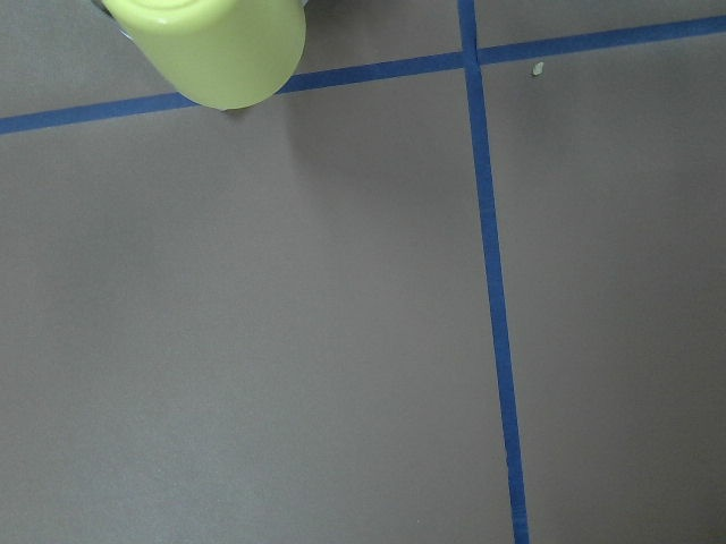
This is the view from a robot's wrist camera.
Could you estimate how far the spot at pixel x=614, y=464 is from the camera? I'd say 34.6 centimetres.
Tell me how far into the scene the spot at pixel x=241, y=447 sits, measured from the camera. Roughly 35.6 centimetres from the viewpoint.
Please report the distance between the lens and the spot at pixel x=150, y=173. Depth: 34.0 centimetres.
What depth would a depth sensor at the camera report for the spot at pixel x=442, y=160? Somewhere near 33.2 centimetres.
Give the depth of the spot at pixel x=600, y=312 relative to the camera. Maybe 33.7 centimetres.
